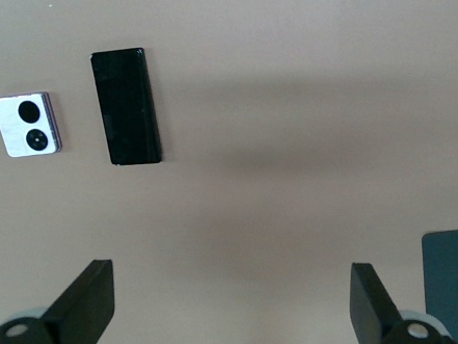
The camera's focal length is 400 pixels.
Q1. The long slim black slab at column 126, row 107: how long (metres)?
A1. Around 0.155 metres.

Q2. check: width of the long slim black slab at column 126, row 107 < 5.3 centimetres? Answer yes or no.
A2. No.

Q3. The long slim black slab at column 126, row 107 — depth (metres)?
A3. Around 0.537 metres.

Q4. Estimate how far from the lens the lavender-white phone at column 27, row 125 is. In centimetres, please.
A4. Around 55.1 centimetres.

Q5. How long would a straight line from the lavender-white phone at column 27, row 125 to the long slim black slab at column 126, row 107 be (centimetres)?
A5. Around 14.4 centimetres.

